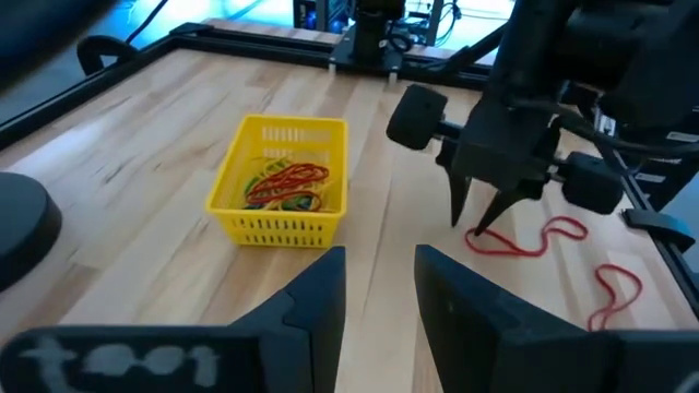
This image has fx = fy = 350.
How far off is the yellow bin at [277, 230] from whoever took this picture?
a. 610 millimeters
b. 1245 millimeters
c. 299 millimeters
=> c. 299 millimeters
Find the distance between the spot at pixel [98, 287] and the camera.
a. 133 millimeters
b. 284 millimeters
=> b. 284 millimeters
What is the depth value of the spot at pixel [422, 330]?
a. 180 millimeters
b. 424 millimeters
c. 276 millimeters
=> c. 276 millimeters
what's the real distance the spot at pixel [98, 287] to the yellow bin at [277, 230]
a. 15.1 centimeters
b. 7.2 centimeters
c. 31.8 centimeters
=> a. 15.1 centimeters
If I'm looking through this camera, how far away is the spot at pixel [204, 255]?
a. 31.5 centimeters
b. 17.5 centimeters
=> a. 31.5 centimeters
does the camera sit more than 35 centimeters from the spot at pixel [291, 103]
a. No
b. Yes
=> b. Yes
